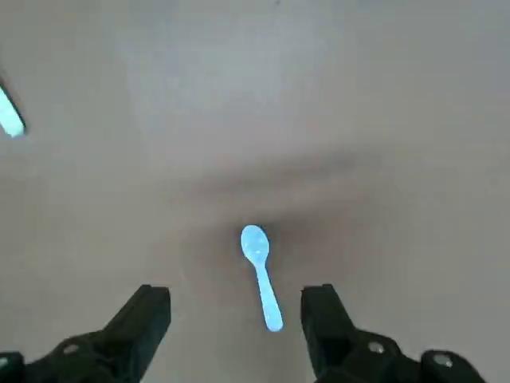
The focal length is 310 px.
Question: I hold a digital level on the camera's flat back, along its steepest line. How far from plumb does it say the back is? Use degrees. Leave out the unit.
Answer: 76

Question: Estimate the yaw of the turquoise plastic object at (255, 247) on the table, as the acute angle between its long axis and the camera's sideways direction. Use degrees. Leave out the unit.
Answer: 80

